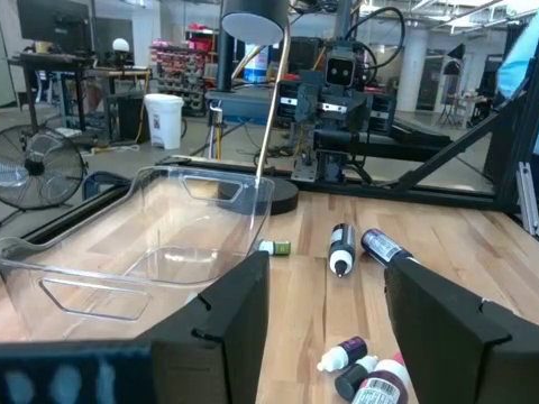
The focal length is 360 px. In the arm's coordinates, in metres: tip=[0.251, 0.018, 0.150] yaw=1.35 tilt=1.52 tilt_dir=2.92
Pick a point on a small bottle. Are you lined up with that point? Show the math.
Small bottle: at (348, 351)
Going straight down, the gripper lands: below the picture
Error right in the picture ≈ 0.047 m
Error up in the picture ≈ 0.145 m
Picture right, in the arm's axes = (cos(yaw), sin(yaw)) = (cos(1.35), sin(1.35)) = (0.219, 0.976)
Picture up, in the arm's axes = (-sin(yaw), cos(yaw)) = (-0.976, 0.219)
Move = error right × picture right + error up × picture up = 0.047 × (0.219, 0.976) + 0.145 × (-0.976, 0.219) = (-0.131, 0.078) m
Goal = tip + move = (0.251, 0.018) + (-0.131, 0.078) = (0.120, 0.096) m
Length of the move = √((-0.131)² + 0.078²) = 0.152 m
Lined up (within 0.02 m)? 0.152 ≥ 0.02, so no
